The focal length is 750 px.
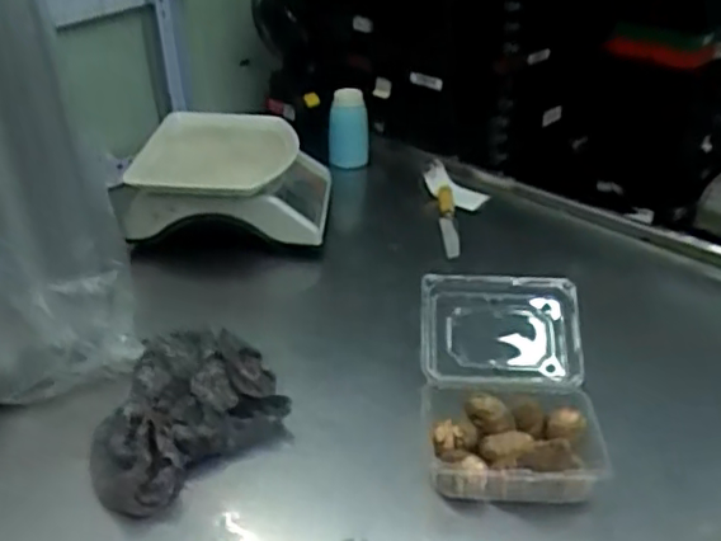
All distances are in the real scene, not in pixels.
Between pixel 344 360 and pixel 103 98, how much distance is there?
86.6cm

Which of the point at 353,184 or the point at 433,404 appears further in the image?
the point at 353,184

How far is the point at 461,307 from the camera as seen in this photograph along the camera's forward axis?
862mm

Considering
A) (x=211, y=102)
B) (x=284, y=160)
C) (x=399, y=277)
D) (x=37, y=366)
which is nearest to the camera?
(x=37, y=366)

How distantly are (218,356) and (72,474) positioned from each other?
0.607 feet

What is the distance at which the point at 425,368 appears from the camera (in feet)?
2.564

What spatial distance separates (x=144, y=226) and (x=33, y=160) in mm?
264

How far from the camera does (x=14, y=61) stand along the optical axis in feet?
2.301

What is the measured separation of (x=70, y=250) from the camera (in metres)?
0.788

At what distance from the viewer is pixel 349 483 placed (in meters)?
0.734

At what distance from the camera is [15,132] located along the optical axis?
0.733 metres

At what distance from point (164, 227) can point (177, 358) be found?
0.827 feet

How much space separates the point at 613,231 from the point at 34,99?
0.810 metres

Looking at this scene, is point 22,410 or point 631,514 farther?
point 22,410

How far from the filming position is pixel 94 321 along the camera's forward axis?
0.797 metres

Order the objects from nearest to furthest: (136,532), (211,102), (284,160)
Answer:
(136,532) → (284,160) → (211,102)

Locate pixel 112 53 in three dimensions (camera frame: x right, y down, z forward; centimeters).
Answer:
(-45.5, -39.7, 137.6)

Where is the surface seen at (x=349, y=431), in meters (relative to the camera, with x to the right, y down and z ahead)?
(-0.011, 0.168, 0.785)

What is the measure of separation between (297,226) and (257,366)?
0.914 ft

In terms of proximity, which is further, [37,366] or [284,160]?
[284,160]

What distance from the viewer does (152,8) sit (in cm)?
124.6

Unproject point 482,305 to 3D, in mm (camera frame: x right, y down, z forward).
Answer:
(141, 40, 862)

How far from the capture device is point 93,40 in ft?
4.444
